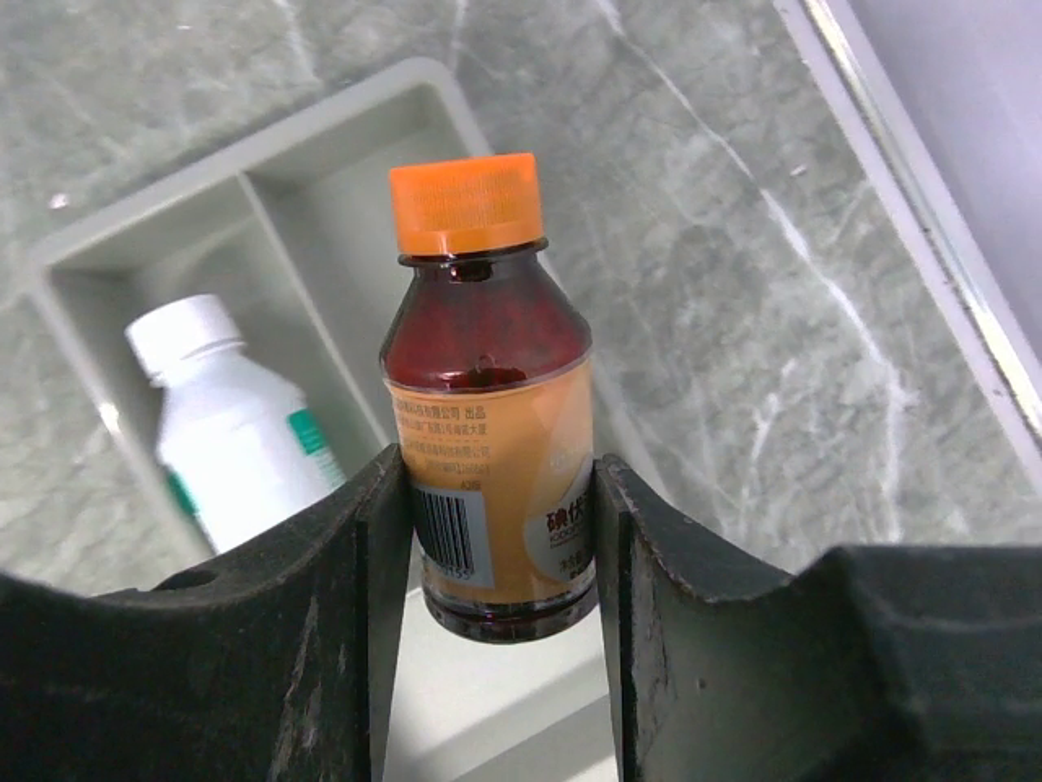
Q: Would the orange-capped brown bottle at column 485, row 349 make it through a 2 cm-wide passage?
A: No.
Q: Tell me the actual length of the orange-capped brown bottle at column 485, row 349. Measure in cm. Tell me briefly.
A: It's about 9.7 cm long.
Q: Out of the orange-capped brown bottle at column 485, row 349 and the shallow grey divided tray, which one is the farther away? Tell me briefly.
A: My answer is the shallow grey divided tray.
